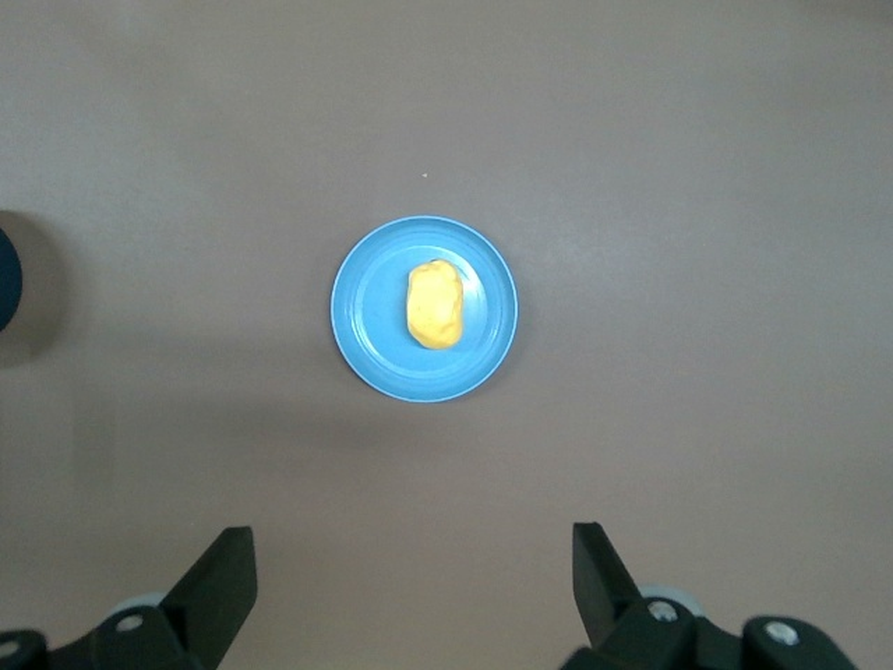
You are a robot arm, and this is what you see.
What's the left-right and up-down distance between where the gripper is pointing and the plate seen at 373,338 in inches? 2.7 inches to the left and 0.4 inches up, then it's aligned.
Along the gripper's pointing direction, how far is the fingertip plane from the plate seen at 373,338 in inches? 16.9 inches.
